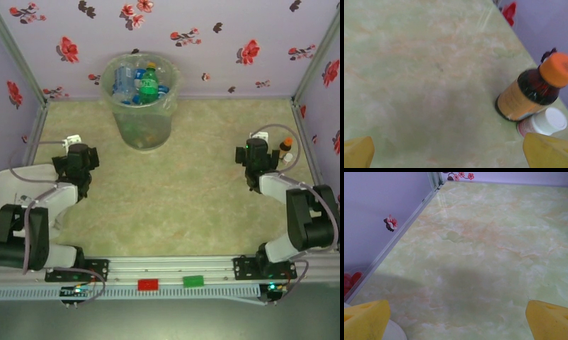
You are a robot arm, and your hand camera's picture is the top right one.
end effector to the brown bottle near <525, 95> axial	70 millimeters
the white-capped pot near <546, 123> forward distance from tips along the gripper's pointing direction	59 millimeters
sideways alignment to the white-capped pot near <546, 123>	107 millimeters to the right
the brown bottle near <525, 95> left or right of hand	Right
